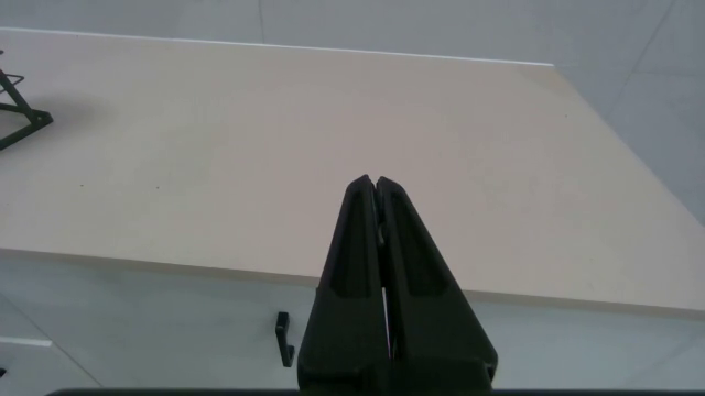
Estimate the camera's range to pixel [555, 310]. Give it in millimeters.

~335 millimeters.

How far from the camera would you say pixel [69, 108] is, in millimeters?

~480 millimeters.

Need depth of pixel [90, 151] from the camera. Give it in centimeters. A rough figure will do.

~41 centimeters.

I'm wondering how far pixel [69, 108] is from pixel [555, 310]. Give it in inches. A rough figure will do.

~25 inches.

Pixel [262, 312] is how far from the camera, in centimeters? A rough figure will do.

~40 centimeters.

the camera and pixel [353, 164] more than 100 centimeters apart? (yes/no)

No.

